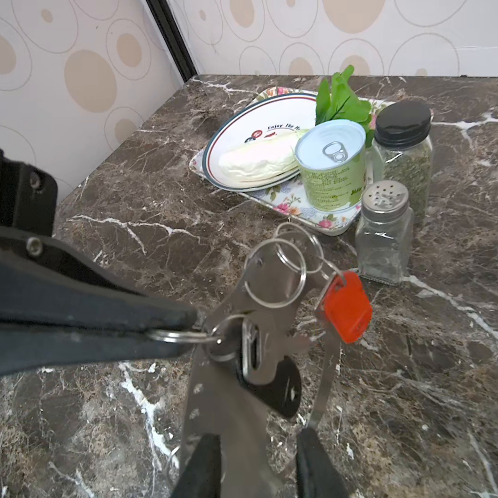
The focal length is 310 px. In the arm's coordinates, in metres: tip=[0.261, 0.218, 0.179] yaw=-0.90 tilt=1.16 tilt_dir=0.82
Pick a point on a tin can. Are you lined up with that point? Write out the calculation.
Tin can: pixel (330, 149)
Where the gripper would land if it went straight down: (331, 496)
Error right in the picture: about 0.052 m
Error up in the picture: about 0.280 m
Picture right, in the arm's axes = (cos(yaw), sin(yaw)) = (cos(-0.90), sin(-0.90)) = (0.622, -0.783)
Picture up, in the arm's axes = (-sin(yaw), cos(yaw)) = (0.783, 0.622)
Move = error right * picture right + error up * picture up = 0.052 * (0.622, -0.783) + 0.280 * (0.783, 0.622) = (0.252, 0.133) m
Target = tip + move = (0.261, 0.218) + (0.252, 0.133) = (0.513, 0.351) m
Length of the move = sqrt(0.252^2 + 0.133^2) = 0.285 m
Lined up (within 0.02 m)? 0.285 >= 0.02, so no
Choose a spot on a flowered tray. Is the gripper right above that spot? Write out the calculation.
Flowered tray: pixel (284, 197)
Where the gripper would land if it went straight down: (331, 496)
Error right in the picture: about -0.012 m
Error up in the picture: about 0.300 m
Picture right, in the arm's axes = (cos(yaw), sin(yaw)) = (cos(-0.90), sin(-0.90)) = (0.622, -0.783)
Picture up, in the arm's axes = (-sin(yaw), cos(yaw)) = (0.783, 0.622)
Move = error right * picture right + error up * picture up = -0.012 * (0.622, -0.783) + 0.300 * (0.783, 0.622) = (0.227, 0.196) m
Target = tip + move = (0.261, 0.218) + (0.227, 0.196) = (0.488, 0.414) m
Length of the move = sqrt(0.227^2 + 0.196^2) = 0.300 m
Lined up (within 0.02 m)? 0.300 >= 0.02, so no
